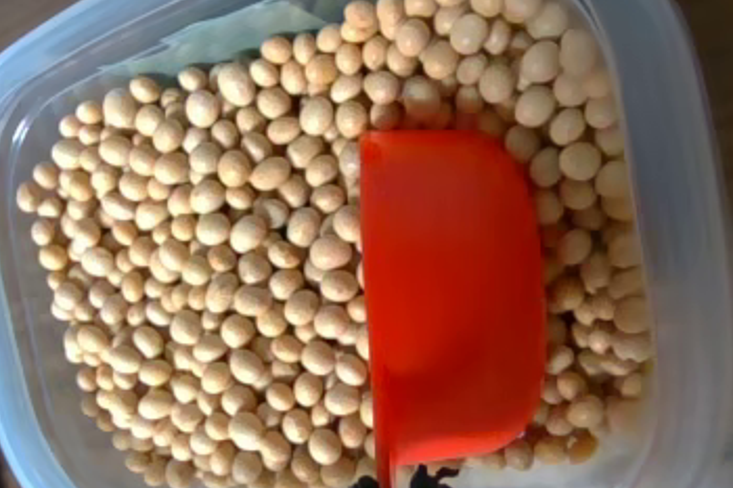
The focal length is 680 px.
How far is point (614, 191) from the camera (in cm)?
11.5
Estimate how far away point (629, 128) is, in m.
0.09
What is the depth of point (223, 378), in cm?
15.1
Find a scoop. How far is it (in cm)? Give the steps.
Position in the image: (453, 267)
Edge pixels: (366, 318), (544, 305)
Size in the image = sqrt((544 - 366)^2 + (318 - 305)^2) = 178 px
Real size: about 3.0 cm
Distance from the camera = focal length * real size / size in the image = 680 * 3.0 / 178 = 11.5 cm
